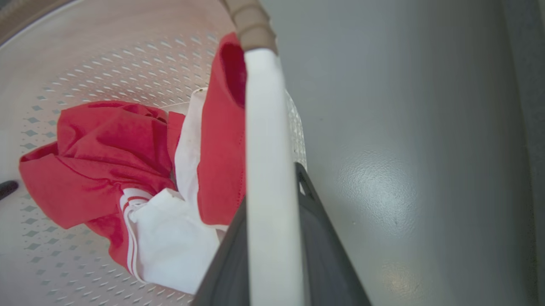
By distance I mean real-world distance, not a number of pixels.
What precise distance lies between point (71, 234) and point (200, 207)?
178mm

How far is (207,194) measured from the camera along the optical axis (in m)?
0.121

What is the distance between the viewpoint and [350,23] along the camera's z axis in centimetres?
18.9

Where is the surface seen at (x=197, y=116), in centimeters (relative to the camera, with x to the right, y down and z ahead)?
(-5.9, -2.9, 16.4)

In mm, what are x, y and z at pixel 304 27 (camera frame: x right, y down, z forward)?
(32, -124, 203)

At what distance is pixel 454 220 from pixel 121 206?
0.255m

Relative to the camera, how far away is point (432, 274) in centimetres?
16.1

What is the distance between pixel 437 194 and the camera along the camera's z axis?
0.530 feet

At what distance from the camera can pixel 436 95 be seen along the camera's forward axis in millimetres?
164

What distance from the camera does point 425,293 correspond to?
162 millimetres

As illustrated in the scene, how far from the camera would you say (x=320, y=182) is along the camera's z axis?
7.56 inches

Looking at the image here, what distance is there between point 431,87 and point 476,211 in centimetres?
10.2

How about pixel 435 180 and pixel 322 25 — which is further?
pixel 322 25

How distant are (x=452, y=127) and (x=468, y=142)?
0.62 inches

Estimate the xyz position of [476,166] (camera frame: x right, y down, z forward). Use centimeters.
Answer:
(15.5, 1.1, 15.3)

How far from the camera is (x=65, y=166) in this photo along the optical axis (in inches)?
6.21

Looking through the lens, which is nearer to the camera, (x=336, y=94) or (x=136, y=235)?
(x=136, y=235)

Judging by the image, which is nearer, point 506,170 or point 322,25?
point 506,170

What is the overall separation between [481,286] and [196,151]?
239 mm

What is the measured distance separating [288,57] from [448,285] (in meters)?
0.239

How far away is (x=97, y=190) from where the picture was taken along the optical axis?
0.160 metres
